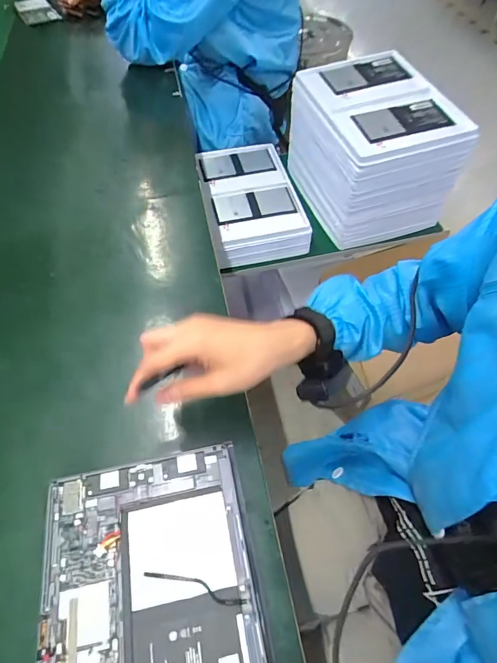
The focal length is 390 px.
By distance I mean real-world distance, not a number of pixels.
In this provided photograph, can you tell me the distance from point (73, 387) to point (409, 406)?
0.42 meters

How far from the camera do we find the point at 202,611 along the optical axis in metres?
0.31

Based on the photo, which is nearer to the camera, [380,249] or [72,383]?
[72,383]

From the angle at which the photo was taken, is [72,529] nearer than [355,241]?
Yes

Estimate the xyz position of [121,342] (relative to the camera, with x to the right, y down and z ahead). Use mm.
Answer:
(-159, 14, 490)

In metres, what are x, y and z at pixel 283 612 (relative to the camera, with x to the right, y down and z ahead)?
(0.030, 0.240, 0.335)

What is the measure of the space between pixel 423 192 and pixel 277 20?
0.52 meters

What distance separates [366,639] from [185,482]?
1.062 ft

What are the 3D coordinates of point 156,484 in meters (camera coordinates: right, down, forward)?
(-0.085, 0.141, 0.363)

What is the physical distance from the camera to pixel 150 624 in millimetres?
304

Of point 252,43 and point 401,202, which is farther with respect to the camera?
point 252,43

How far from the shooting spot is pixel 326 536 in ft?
1.71

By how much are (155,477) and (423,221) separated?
2.624ft

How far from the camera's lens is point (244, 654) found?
0.29 m

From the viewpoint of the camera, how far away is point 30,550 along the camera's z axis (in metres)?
0.36

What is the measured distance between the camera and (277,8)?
34.06 inches

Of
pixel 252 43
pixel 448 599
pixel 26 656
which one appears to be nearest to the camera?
pixel 26 656

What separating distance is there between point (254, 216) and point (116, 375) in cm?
51.8

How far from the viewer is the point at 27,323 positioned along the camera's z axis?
1.634 feet

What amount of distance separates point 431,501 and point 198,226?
0.47 meters

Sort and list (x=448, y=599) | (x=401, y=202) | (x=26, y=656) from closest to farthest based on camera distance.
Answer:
(x=26, y=656) < (x=448, y=599) < (x=401, y=202)

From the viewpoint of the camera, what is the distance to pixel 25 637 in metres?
0.33

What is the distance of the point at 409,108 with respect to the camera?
774mm
